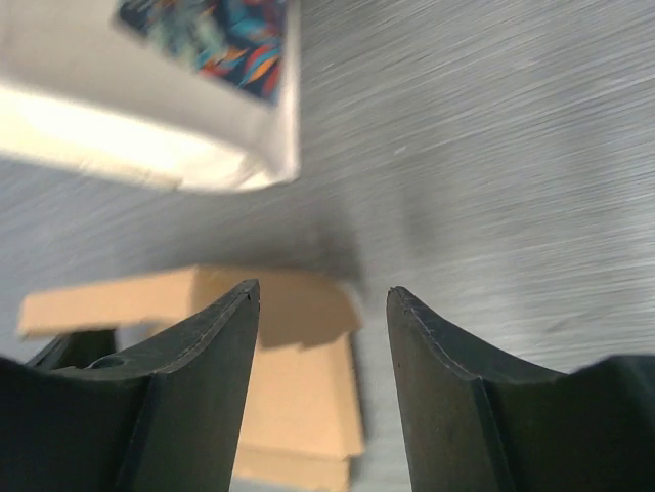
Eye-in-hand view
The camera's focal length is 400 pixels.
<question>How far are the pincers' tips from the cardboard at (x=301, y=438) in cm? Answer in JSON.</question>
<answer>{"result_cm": 26.6}</answer>
